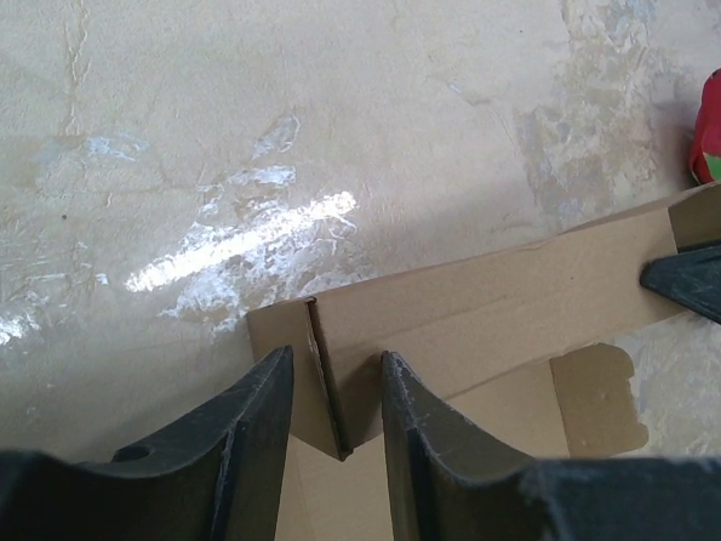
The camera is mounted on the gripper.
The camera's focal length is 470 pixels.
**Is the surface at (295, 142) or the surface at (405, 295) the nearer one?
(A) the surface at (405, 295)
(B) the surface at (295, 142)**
A

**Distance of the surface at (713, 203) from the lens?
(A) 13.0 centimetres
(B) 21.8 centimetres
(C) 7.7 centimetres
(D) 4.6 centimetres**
B

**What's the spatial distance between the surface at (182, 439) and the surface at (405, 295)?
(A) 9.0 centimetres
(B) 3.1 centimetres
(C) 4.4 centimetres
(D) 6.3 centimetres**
A

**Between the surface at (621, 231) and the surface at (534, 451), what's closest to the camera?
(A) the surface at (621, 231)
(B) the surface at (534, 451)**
A

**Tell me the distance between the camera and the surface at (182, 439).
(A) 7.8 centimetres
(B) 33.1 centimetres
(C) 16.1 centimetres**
A

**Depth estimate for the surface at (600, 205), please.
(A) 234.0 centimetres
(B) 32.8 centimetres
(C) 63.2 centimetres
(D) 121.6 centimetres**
B

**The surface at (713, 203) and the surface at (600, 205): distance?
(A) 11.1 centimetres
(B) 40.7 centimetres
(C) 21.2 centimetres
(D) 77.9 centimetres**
A

